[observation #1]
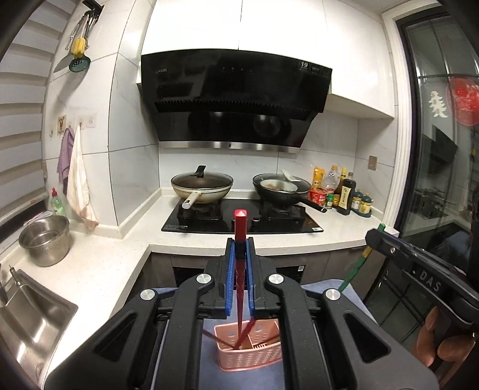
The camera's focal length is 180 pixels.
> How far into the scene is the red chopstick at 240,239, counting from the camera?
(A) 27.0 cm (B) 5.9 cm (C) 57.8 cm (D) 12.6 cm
(D)
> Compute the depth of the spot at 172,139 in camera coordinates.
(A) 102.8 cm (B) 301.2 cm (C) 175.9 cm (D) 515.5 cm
(A)
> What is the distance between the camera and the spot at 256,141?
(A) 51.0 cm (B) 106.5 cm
(B)
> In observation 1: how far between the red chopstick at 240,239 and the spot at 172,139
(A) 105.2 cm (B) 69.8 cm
(A)
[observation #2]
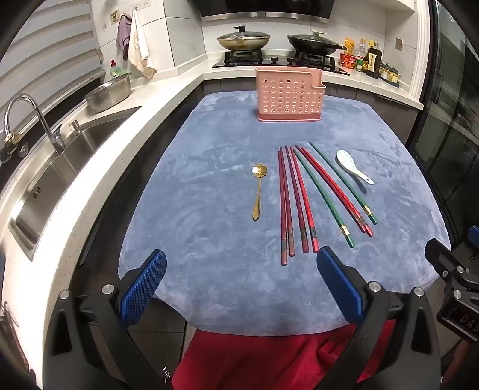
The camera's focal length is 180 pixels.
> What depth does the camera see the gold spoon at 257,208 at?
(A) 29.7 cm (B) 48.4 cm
(A)
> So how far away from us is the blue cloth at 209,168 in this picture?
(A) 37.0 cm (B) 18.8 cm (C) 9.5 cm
(A)
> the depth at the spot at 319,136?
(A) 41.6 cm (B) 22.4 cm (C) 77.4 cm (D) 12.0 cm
(A)
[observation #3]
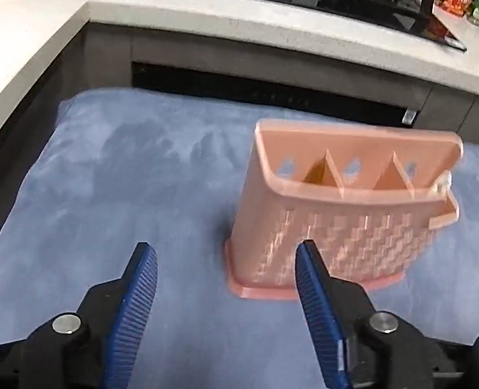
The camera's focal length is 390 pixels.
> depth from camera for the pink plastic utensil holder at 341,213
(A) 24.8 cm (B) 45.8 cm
(A)
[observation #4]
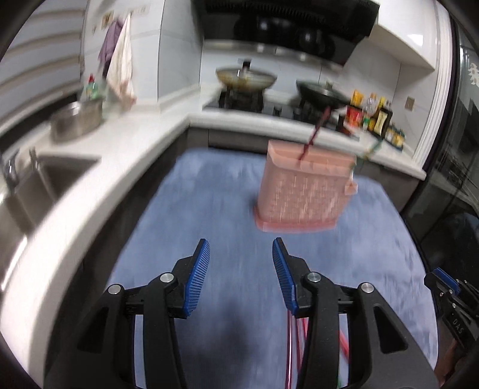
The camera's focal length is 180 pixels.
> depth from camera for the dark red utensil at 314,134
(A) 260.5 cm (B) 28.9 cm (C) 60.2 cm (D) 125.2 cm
(B)
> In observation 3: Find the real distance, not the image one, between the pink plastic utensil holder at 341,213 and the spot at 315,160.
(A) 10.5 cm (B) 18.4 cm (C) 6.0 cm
(C)
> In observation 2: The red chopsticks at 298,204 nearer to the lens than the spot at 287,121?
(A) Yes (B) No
(A)
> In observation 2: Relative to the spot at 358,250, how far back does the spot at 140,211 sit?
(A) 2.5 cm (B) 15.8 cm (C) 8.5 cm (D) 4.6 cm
(C)
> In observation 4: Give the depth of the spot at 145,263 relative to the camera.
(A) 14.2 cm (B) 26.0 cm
(B)
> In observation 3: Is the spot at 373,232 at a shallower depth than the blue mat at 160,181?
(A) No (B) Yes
(B)
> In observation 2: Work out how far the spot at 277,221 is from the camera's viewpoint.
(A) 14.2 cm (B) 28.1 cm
(B)
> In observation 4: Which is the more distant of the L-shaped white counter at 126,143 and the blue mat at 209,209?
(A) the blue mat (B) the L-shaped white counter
(B)
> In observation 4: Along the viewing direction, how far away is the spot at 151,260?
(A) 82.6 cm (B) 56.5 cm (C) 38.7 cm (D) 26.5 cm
(D)
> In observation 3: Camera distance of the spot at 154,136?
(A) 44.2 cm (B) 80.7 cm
(A)
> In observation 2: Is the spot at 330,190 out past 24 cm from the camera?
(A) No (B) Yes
(B)
